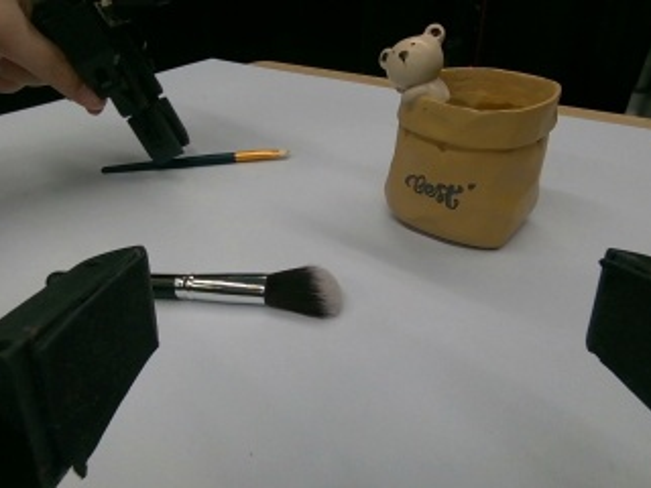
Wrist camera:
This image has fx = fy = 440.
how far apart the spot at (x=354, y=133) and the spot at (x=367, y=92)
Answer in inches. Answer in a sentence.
Measured point to point, the spot at (x=354, y=133) and the spot at (x=367, y=92) are 4.7 in apart.
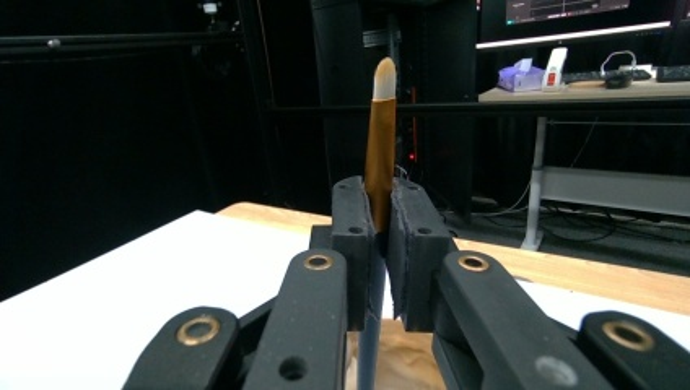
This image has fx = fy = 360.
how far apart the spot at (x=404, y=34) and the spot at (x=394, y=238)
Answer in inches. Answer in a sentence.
Measured point to point, the spot at (x=404, y=34) and the spot at (x=394, y=238) are 79.2 in apart.
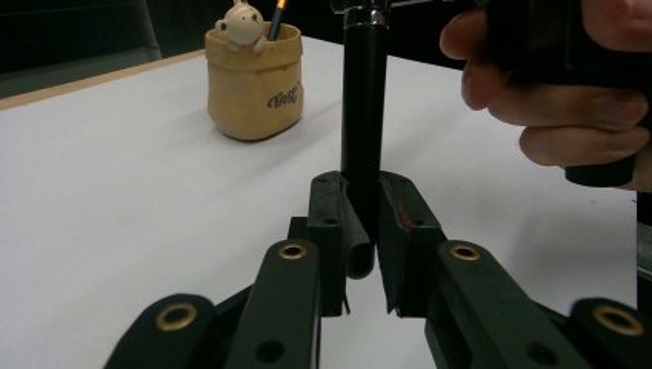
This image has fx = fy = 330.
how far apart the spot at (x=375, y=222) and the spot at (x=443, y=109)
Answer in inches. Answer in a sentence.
Measured point to point, the spot at (x=375, y=222) and the spot at (x=443, y=109) are 11.0 in apart.
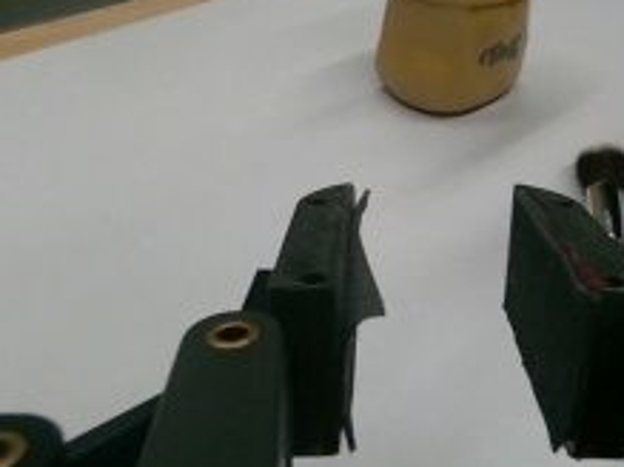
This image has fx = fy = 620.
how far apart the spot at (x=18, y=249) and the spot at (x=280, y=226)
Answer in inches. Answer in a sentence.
Measured point to point, the spot at (x=18, y=249) and the spot at (x=280, y=226) are 4.1 in apart.
